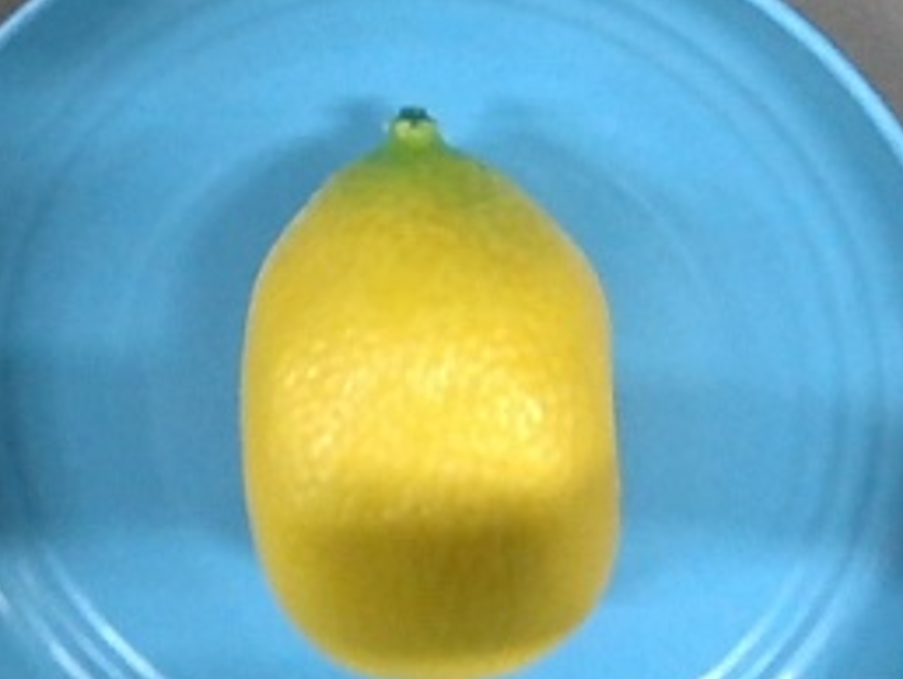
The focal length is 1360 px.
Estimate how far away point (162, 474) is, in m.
0.258
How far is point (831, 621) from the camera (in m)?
0.247
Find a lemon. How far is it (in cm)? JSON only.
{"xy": [428, 428], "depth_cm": 19.2}
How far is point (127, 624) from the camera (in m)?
0.262
